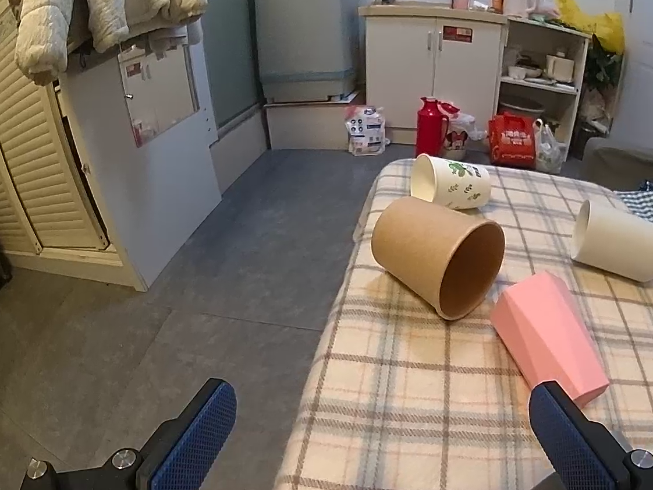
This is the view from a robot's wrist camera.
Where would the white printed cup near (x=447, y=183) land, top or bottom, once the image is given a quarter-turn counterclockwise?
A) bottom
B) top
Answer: B
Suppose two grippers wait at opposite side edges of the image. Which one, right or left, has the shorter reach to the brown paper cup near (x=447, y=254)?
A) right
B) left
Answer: A
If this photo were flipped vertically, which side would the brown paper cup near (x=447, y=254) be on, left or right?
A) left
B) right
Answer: B
